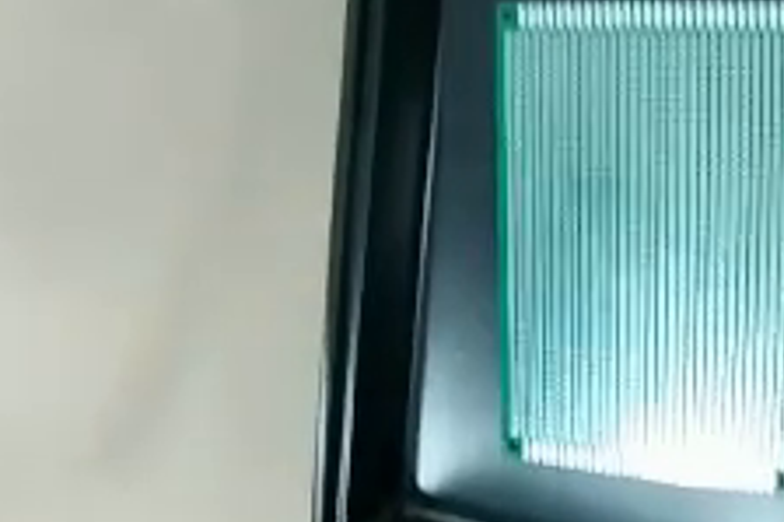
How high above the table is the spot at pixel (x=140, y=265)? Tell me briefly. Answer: Its height is 0.0 cm.
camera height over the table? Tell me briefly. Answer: It's 28.9 cm up.
